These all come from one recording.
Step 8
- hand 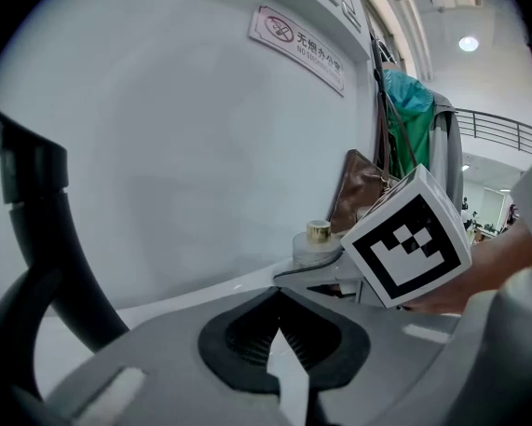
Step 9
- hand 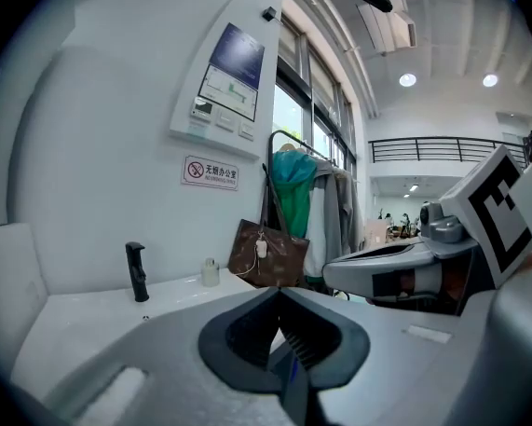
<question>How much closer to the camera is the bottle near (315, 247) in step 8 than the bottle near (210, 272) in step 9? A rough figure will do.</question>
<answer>31 cm</answer>
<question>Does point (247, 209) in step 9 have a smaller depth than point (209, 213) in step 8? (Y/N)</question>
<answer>N</answer>
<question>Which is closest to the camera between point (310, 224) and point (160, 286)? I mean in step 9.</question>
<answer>point (160, 286)</answer>
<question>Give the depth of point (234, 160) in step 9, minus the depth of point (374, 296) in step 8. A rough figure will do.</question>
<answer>56 cm</answer>
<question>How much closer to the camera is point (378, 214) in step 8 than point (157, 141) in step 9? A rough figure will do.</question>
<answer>34 cm</answer>
